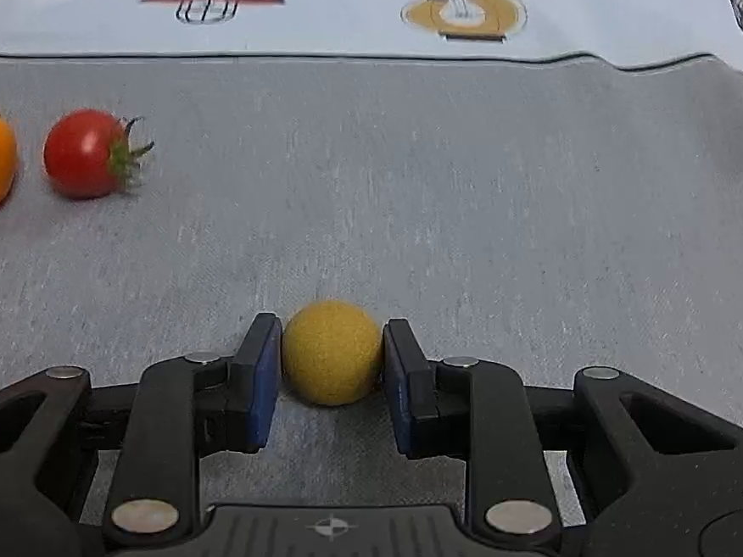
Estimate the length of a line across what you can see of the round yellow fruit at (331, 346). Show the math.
Actual size ≈ 2.4 cm
Edges: (331, 300), (331, 404)
Apparent size = 404 − 300 = 104 px
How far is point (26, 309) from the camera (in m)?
0.17
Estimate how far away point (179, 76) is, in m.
0.28
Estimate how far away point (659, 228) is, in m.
0.20
